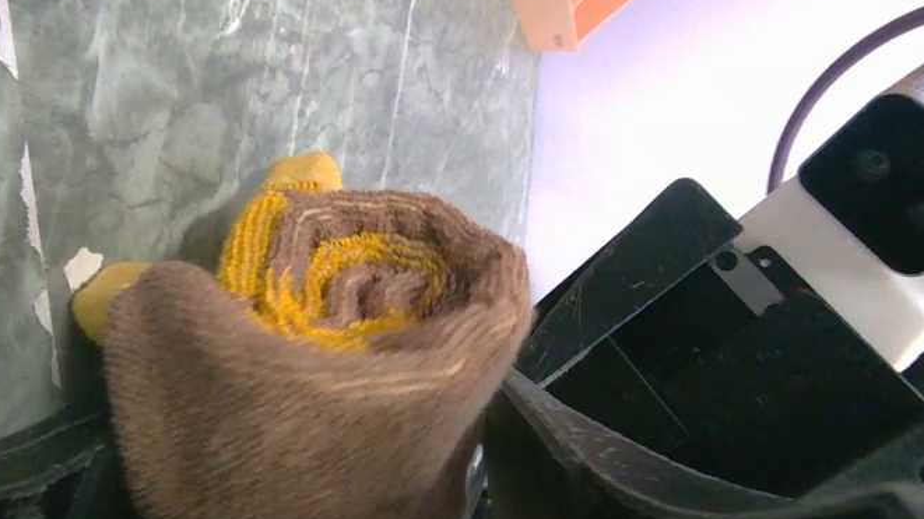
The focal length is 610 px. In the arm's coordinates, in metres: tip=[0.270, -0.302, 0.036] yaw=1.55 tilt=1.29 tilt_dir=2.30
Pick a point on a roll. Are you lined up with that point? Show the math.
Roll: at (329, 377)
Going straight down, the gripper lands at: (240, 351)
Error right in the image ≈ -0.059 m (measured in the arm's xy plane; from this camera angle, the point appears right of the landing spot)
Error up in the image ≈ 0.017 m (measured in the arm's xy plane; from this camera angle, the point appears below the landing spot)
Image right, in the arm's axes = (cos(yaw), sin(yaw)) = (cos(1.55), sin(1.55)) = (0.021, 1.000)
Image up, in the arm's axes = (-sin(yaw), cos(yaw)) = (-1.000, 0.021)
Move = error right × image right + error up × image up = -0.059 × (0.021, 1.000) + 0.017 × (-1.000, 0.021) = (-0.018, -0.059) m
New position = tip + move = (0.270, -0.302) + (-0.018, -0.059) = (0.252, -0.361) m
Distance to move = √((-0.018)² + (-0.059)²) = 0.062 m
Lined up (within 0.02 m)? 0.062 ≥ 0.02, so no
